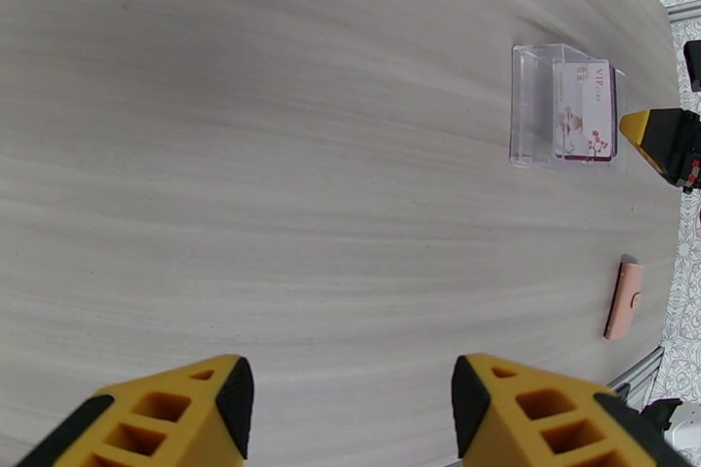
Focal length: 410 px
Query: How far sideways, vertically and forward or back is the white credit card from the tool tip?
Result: Right by 22cm, up by 1cm, forward by 26cm.
